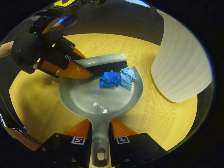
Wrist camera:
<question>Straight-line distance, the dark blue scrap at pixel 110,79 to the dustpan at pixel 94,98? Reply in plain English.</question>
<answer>62 mm or so.</answer>
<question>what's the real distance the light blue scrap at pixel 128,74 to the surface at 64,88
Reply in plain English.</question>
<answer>My estimate is 162 mm.</answer>
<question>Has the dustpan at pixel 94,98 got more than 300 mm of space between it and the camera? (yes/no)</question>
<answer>No</answer>
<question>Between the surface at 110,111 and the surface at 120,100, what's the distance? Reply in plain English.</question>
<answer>About 38 mm apart.</answer>
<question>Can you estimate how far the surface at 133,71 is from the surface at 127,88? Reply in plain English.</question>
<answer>About 59 mm, straight-line.</answer>
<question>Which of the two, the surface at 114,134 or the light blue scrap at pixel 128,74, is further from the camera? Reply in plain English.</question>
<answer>the light blue scrap at pixel 128,74</answer>
